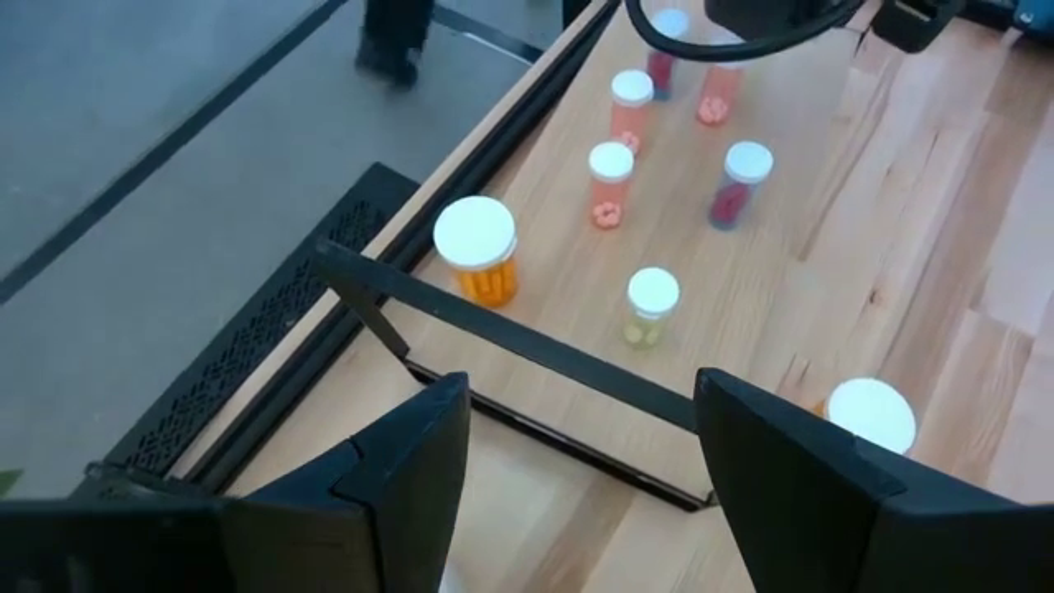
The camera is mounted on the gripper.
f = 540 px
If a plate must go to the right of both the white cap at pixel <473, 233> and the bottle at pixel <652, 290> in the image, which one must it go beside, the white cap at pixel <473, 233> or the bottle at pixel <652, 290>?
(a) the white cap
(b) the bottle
b
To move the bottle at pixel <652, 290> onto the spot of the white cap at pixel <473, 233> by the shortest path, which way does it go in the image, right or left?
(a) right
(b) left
b
